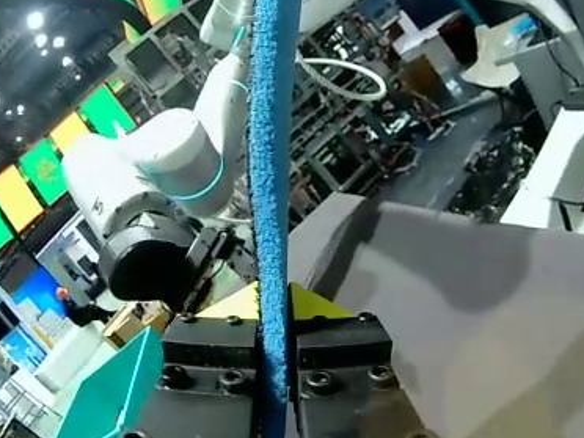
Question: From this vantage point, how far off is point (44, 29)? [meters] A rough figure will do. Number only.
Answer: 3.72

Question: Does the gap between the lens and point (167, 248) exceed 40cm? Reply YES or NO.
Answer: NO.

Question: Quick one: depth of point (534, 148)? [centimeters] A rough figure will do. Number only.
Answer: 132

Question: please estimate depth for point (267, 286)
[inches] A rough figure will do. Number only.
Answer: 3

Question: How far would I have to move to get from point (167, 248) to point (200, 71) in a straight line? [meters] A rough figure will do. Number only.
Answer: 2.26

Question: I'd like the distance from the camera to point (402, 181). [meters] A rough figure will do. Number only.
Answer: 2.50

